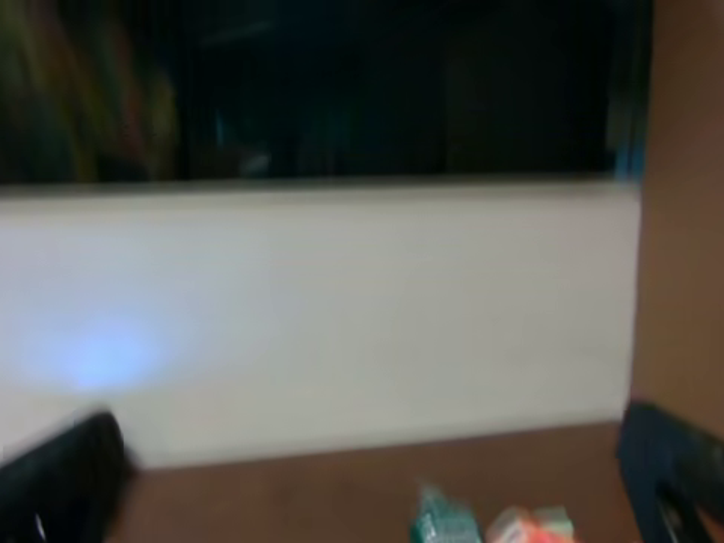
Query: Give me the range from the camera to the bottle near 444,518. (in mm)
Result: Its depth is about 500 mm.
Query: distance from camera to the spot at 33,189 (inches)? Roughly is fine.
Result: The depth is 25 in.
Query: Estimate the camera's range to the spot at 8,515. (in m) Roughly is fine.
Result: Close to 0.06 m.
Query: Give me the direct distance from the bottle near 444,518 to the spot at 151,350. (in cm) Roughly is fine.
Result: Just about 42 cm.
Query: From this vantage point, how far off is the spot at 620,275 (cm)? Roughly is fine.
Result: Close to 72 cm.
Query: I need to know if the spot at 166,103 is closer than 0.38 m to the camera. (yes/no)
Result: No.
